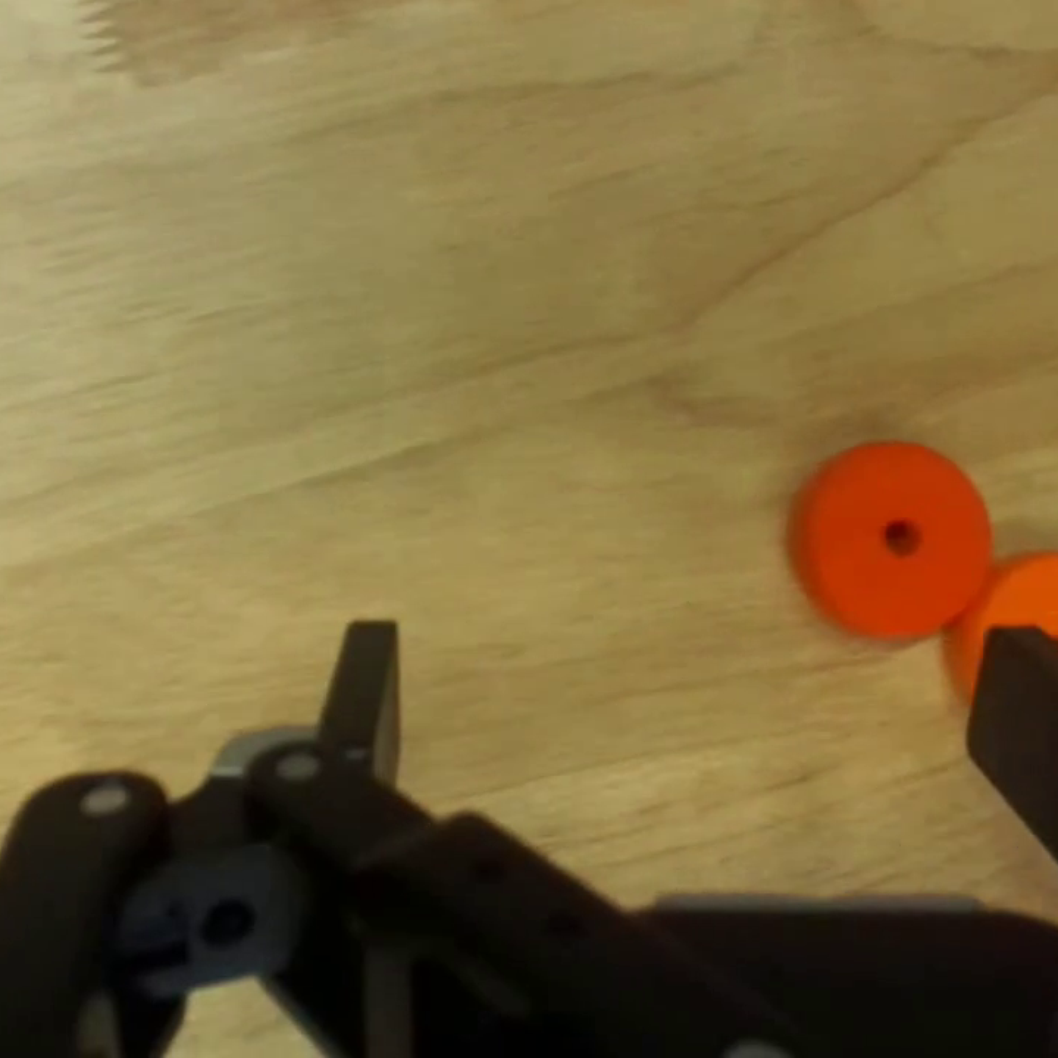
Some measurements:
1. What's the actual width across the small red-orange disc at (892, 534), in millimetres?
I'd estimate 37 millimetres.
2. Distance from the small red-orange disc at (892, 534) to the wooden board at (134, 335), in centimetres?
Roughly 15 centimetres in a straight line.
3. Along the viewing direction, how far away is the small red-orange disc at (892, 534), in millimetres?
205 millimetres.
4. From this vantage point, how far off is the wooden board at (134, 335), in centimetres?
I'd say 20 centimetres.
